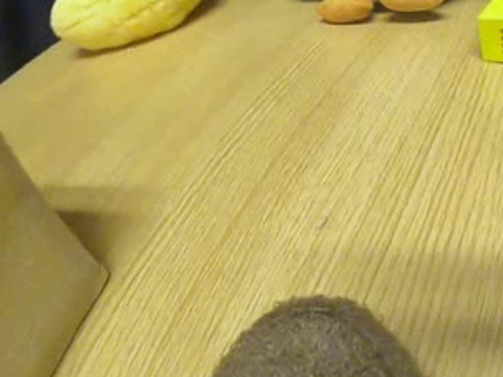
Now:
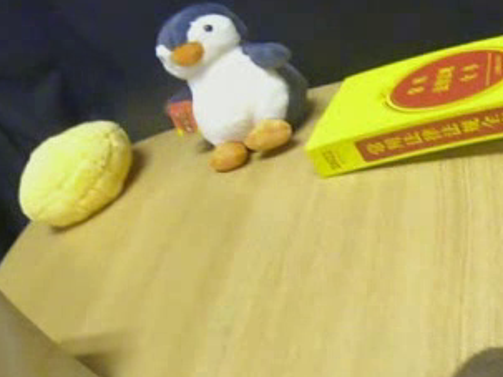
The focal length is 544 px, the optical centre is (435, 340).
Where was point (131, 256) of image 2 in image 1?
[178, 96]
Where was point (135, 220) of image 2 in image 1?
[190, 56]
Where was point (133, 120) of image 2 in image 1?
out of view
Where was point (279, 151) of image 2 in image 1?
[419, 19]
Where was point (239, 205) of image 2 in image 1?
[352, 64]
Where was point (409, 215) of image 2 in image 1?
out of view
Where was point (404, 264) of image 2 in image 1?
out of view
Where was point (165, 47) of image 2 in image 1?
out of view
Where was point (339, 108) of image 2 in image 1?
out of view
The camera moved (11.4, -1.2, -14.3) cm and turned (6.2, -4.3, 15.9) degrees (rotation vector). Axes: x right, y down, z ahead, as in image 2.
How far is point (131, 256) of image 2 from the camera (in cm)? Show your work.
In image 1: (178, 96)
Lens distortion: too large to triangulate
Depth by eye ≈ 51.5 cm
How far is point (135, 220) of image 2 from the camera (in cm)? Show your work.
In image 1: (190, 56)
Lens distortion: too large to triangulate
Depth by eye ≈ 56.4 cm
